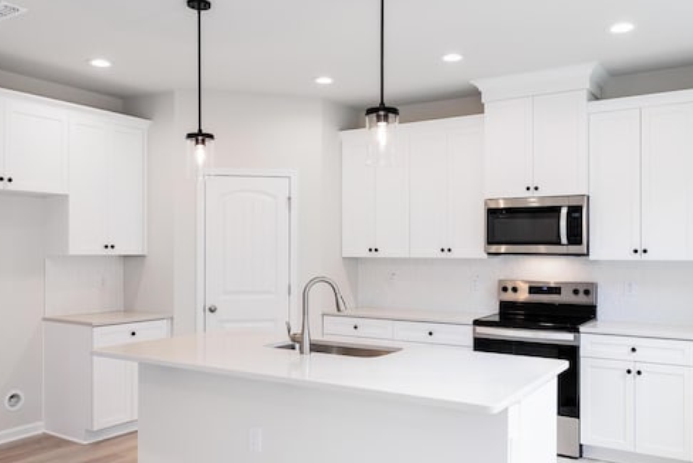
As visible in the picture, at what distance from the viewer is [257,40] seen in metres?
3.82

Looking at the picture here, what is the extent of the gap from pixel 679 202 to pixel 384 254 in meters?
2.19

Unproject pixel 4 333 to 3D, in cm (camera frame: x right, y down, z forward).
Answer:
(-245, 73, 454)

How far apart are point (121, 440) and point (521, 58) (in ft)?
12.5

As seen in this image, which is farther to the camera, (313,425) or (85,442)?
(85,442)

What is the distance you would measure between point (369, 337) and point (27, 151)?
2.80 meters

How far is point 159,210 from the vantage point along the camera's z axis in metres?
5.06

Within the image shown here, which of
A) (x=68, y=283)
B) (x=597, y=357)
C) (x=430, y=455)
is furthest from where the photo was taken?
(x=68, y=283)

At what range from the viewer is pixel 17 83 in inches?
180

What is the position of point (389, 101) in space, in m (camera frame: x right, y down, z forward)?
(0.37, -1.10, 5.42)

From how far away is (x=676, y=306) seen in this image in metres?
4.33

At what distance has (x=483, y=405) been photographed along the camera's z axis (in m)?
2.07

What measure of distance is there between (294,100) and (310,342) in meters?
2.57

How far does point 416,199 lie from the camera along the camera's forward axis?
5.12 metres

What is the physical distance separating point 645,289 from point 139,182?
387 centimetres

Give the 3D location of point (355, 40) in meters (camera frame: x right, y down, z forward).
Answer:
(0.06, -1.14, 3.83)

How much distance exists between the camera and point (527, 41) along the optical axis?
3.82m

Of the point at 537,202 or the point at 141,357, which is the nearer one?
the point at 141,357

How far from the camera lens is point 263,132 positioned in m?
5.11

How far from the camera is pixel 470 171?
4872 millimetres

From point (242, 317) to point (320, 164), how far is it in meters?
1.39

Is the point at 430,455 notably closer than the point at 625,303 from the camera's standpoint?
Yes

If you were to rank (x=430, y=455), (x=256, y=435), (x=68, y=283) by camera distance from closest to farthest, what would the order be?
(x=430, y=455), (x=256, y=435), (x=68, y=283)
